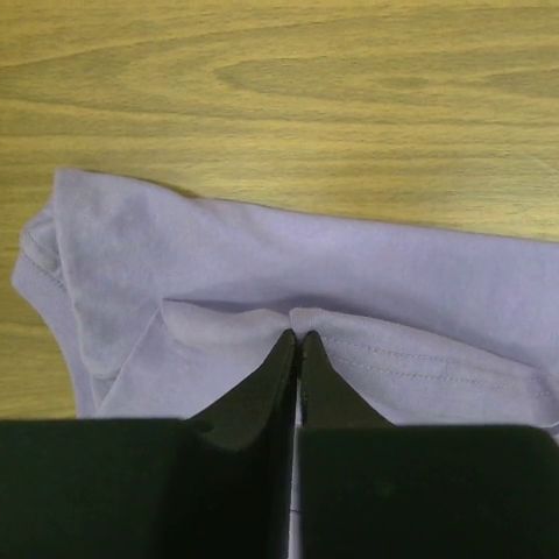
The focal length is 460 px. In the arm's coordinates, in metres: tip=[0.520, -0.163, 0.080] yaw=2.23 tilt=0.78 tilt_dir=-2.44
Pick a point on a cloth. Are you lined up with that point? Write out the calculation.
Cloth: at (165, 294)
Spot straight below the gripper: (309, 320)
Gap right in the picture ~ -0.065 m
Gap up in the picture ~ 0.010 m
Picture right, in the arm's axes = (cos(yaw), sin(yaw)) = (cos(2.23), sin(2.23)) = (-0.612, 0.790)
Picture up, in the arm's axes = (-sin(yaw), cos(yaw)) = (-0.790, -0.612)
Move = gap right * picture right + gap up * picture up = -0.065 * (-0.612, 0.790) + 0.010 * (-0.790, -0.612) = (0.032, -0.057) m
Target = tip + move = (0.520, -0.163) + (0.032, -0.057) = (0.552, -0.220) m
Length of the move = sqrt(0.032**2 + (-0.057)**2) = 0.065 m
Lined up (within 0.02 m)? 0.065 >= 0.02, so no
